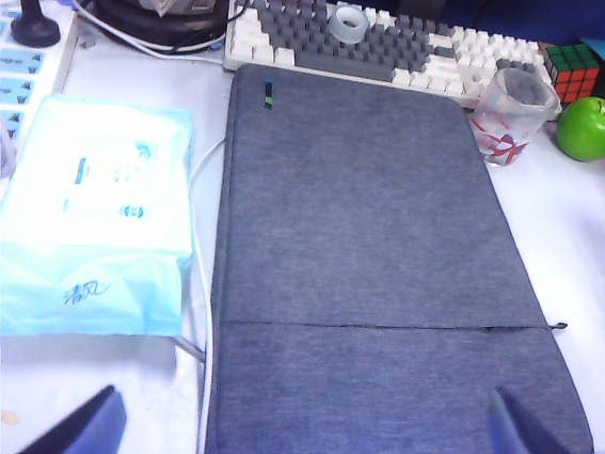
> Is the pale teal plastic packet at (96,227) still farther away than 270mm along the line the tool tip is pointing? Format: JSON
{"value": false}
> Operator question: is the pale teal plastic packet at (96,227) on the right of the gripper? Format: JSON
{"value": false}
